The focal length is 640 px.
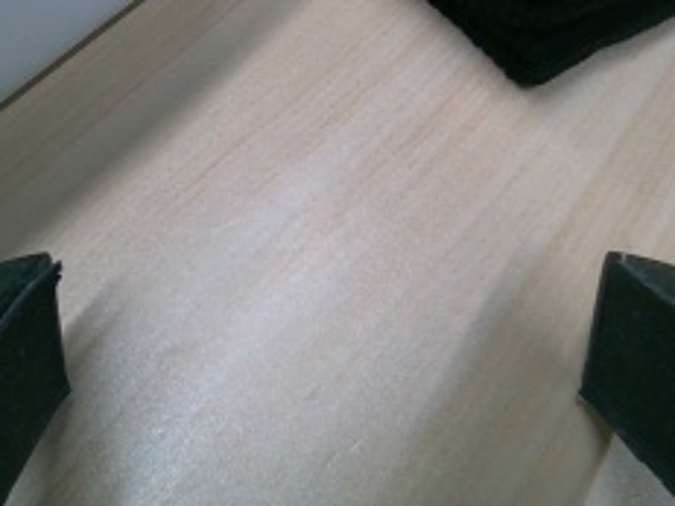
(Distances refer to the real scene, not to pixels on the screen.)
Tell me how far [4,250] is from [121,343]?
0.094 feet

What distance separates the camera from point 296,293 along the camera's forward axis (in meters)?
0.109

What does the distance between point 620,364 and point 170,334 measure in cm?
6.6

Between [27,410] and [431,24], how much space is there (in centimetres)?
11.4

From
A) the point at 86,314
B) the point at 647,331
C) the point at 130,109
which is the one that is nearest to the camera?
the point at 647,331

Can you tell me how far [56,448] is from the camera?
0.304 feet

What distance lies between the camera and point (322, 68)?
0.133 metres

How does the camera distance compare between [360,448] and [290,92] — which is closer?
[360,448]

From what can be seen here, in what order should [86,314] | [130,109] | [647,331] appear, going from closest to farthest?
[647,331] < [86,314] < [130,109]

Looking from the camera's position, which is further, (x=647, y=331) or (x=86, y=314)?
(x=86, y=314)

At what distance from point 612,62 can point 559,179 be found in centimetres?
3.6

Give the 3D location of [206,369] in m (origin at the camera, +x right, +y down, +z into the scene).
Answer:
(-0.021, 0.019, 0.101)

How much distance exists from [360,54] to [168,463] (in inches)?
3.58

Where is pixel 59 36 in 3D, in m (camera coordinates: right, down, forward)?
(-0.053, -0.042, 0.116)

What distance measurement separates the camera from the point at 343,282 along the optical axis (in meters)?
0.111

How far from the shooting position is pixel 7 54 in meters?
0.107

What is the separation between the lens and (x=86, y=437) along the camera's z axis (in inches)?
3.70

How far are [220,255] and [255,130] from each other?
2.9 cm

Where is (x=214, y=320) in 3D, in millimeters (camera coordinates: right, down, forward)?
(-21, 11, 105)

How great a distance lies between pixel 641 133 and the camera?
0.134 meters

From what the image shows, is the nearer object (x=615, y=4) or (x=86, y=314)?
(x=86, y=314)

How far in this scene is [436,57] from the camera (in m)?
0.138

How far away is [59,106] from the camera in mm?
122
